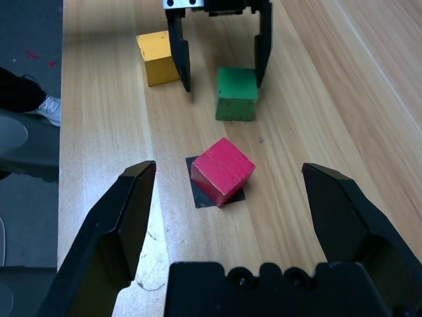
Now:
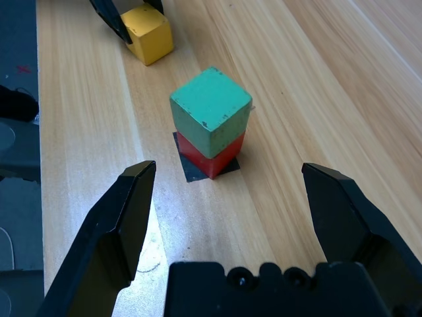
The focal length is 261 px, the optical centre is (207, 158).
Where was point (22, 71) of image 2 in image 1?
[30, 57]
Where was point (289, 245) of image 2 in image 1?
hidden
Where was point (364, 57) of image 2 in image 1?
[369, 100]
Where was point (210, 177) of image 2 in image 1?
[217, 205]
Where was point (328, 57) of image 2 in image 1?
[336, 97]
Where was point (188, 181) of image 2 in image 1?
[196, 207]
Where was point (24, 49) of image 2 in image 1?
[34, 36]
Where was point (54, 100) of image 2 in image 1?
[75, 113]
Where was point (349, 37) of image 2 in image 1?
[358, 79]
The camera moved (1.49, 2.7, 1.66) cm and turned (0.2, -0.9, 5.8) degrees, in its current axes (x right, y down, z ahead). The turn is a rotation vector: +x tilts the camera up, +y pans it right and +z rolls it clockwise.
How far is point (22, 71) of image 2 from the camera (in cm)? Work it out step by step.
Same point in image 1: (30, 57)
Lens distortion: small
Without the rotation = (30, 57) rotated by (-0.2, 0.9, -5.8) degrees = (27, 77)
Parallax in y = 77 - 71 = 6 px, too small to triangulate
Estimated depth ≈ 130.8 cm
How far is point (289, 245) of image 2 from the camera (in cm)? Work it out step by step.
Same point in image 1: hidden, so can't triangulate
Estimated depth ≈ 19.7 cm
